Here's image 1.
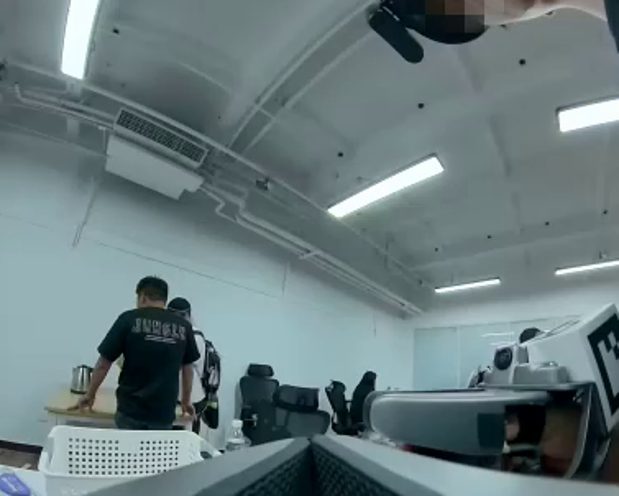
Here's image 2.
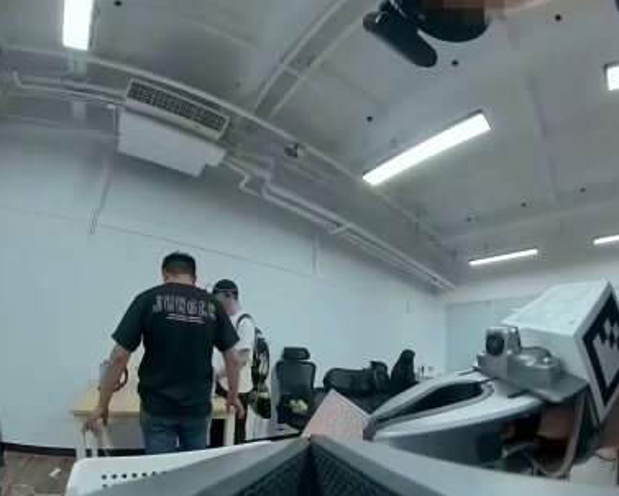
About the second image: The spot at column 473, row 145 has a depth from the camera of 10 ft.
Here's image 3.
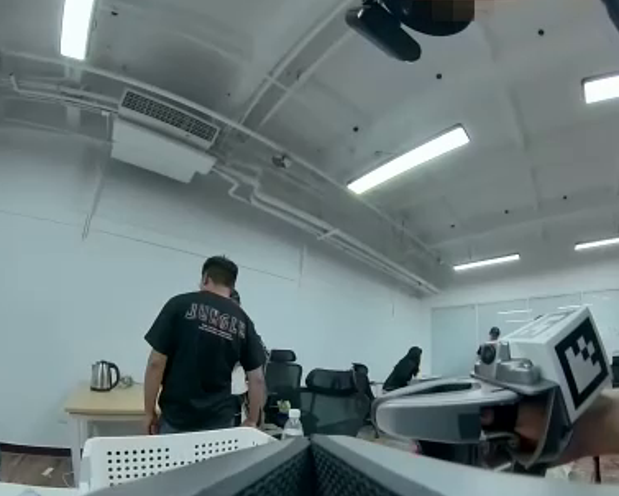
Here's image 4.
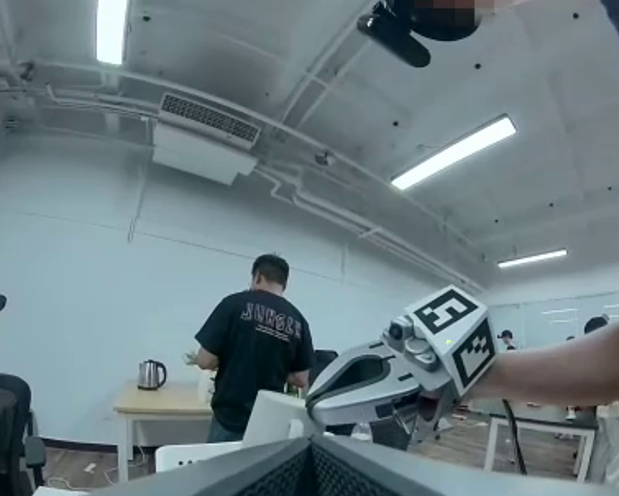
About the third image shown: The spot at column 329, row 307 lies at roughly 12 ft from the camera.
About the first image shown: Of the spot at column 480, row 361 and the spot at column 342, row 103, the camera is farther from the spot at column 480, row 361.
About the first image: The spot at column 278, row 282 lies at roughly 12 ft from the camera.
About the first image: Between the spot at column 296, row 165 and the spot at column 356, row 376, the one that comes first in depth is the spot at column 296, row 165.
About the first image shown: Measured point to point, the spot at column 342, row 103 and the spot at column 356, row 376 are 14 ft apart.
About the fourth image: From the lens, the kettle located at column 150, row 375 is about 5 ft away.
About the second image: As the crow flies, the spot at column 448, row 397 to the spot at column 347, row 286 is 12 ft.
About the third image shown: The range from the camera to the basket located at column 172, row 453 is 1 ft.
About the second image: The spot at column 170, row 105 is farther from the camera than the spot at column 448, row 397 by 6 ft.
